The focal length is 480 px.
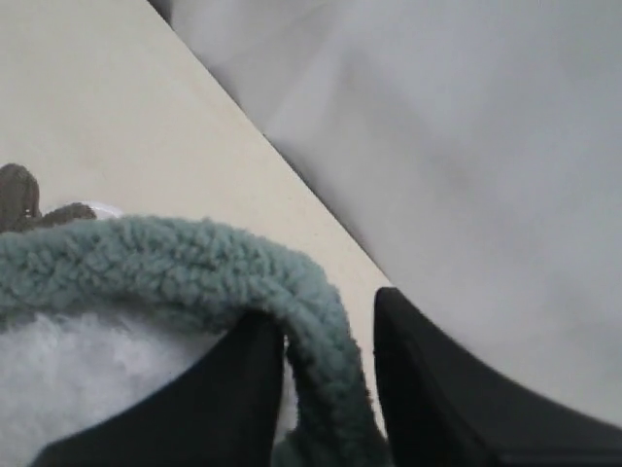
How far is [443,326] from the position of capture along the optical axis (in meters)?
0.413

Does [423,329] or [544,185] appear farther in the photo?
[544,185]

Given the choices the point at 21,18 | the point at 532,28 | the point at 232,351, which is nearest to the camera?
the point at 232,351

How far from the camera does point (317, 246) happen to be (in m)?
0.395

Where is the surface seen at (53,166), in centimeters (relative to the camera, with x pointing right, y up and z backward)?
(-16.8, 3.2, -31.7)

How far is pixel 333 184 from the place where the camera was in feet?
1.362

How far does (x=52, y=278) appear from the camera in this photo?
0.339 feet

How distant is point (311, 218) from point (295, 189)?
0.030 metres

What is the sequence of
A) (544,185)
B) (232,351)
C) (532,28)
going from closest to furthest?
(232,351) → (532,28) → (544,185)

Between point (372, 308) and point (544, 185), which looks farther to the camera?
point (372, 308)

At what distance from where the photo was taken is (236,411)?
6.5cm

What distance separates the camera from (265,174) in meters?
0.404

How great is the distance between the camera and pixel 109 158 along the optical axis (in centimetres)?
34.0

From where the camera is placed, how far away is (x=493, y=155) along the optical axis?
315 mm

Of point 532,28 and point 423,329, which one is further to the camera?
point 532,28

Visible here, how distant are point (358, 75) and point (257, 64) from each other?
0.097 m

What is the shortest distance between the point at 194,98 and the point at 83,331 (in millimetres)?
325

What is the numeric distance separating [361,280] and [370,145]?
11.3 centimetres

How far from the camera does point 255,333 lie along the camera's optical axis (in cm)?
9.3

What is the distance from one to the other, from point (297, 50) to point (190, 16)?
115 mm

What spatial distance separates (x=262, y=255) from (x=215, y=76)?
14.14 inches

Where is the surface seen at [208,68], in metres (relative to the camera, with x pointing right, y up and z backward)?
(-0.091, 0.131, -0.432)

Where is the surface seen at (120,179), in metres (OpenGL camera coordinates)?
(-0.132, 0.025, -0.337)
